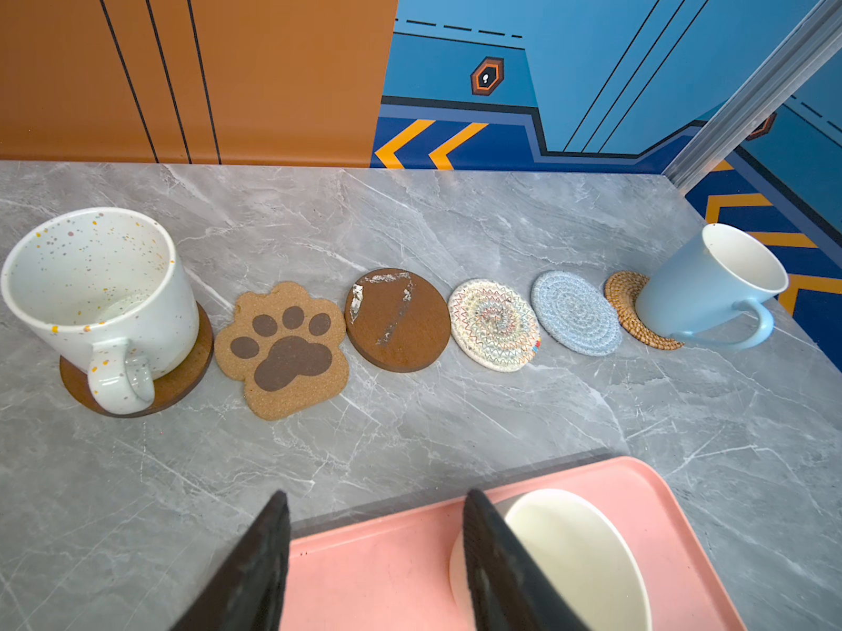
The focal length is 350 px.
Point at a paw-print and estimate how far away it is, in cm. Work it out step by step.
Location: (284, 349)
Edge pixels: (223, 372), (344, 322)
Apparent size = √((344 - 223)² + (372 - 322)²) = 131 px
True size ≈ 11.3 cm
Distance from the camera = focal length · true size / apparent size = 350 · 11.3 / 131 = 30.2 cm
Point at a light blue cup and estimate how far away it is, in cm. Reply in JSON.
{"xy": [705, 283], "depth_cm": 34.6}
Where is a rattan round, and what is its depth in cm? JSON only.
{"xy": [630, 312], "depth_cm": 42.9}
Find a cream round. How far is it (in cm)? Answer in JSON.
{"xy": [492, 325], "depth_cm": 37.6}
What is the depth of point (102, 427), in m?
0.267
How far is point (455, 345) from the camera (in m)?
0.363
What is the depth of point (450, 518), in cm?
27.4
